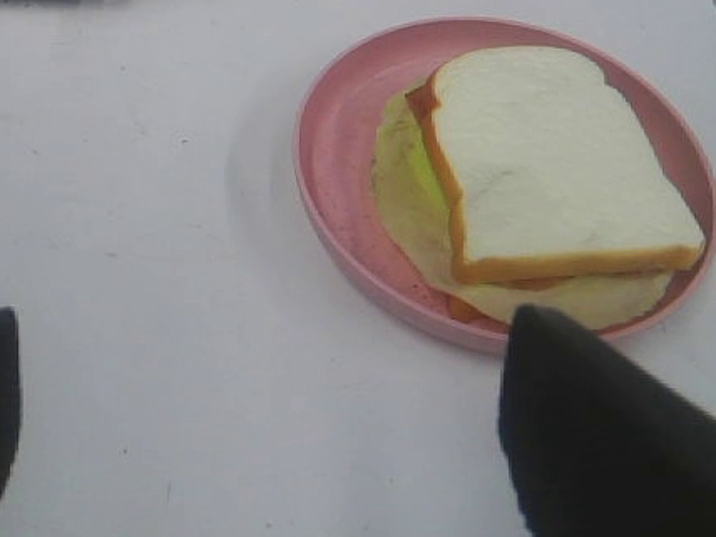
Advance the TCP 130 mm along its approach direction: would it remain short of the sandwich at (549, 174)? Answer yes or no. Yes
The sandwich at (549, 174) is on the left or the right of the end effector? Right
